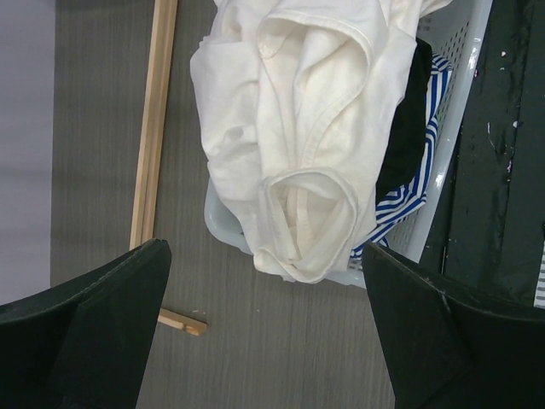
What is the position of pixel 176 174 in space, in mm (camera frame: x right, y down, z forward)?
(-166, -52, 579)

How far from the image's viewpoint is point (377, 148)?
0.910 feet

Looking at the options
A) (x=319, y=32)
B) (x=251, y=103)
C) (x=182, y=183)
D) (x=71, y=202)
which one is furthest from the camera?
(x=71, y=202)

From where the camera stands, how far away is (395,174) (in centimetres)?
31.7

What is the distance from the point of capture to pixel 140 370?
116 millimetres

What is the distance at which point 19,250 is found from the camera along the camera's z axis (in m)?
0.648

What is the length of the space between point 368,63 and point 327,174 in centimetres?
9.4

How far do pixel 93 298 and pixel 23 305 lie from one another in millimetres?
14

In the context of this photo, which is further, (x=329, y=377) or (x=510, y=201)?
(x=329, y=377)

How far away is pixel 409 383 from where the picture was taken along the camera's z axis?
0.327 ft

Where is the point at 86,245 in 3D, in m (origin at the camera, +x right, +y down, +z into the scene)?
(-0.371, 0.082, 0.664)

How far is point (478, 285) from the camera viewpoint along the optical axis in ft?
1.381

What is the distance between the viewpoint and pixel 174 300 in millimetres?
593

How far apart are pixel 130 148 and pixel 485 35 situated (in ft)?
1.874

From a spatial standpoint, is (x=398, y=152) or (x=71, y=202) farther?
(x=71, y=202)

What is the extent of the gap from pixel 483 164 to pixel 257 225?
0.293 meters

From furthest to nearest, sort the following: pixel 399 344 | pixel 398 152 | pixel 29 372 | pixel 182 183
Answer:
pixel 182 183, pixel 398 152, pixel 399 344, pixel 29 372

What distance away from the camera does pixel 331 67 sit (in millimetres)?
282

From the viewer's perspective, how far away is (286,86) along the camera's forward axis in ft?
1.029

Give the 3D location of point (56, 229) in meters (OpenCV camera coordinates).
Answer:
(-0.450, 0.052, 0.693)

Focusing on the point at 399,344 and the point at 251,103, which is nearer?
the point at 399,344

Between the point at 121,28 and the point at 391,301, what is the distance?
0.687m

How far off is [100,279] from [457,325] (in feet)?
0.305
